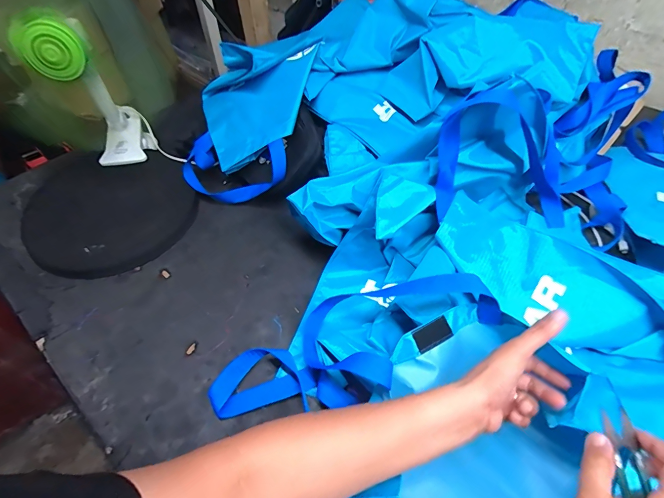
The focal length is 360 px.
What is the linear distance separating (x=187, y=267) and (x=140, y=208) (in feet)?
0.524

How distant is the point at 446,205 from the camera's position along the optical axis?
20.02 inches

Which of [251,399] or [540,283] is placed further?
[540,283]

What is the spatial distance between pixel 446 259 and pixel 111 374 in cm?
47.2

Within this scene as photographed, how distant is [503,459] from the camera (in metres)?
0.394

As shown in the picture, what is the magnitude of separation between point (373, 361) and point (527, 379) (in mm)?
163

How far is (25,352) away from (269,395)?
90.7 centimetres

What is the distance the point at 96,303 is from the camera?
0.526 m

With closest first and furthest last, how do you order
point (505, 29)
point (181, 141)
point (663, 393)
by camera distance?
point (663, 393) < point (505, 29) < point (181, 141)

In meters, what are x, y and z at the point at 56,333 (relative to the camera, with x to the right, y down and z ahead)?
(-0.388, 0.119, 0.500)

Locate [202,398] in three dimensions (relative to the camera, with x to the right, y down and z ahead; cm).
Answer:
(-16.3, 18.8, 44.7)

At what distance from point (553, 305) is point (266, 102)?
0.554 metres

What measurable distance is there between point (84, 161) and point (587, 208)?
0.933 metres

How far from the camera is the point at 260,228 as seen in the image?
0.616 metres

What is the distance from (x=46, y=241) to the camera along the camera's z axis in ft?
1.887

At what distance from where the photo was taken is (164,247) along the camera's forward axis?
59.5 cm

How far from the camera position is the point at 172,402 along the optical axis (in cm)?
44.2

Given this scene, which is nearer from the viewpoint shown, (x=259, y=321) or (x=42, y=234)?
(x=259, y=321)

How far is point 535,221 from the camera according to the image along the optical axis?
526 millimetres

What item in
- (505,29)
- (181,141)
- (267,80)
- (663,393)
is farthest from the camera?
(181,141)

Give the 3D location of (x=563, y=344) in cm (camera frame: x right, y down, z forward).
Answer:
(31.0, 12.8, 47.6)

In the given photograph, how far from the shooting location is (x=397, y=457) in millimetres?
295

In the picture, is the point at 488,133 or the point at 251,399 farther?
the point at 488,133
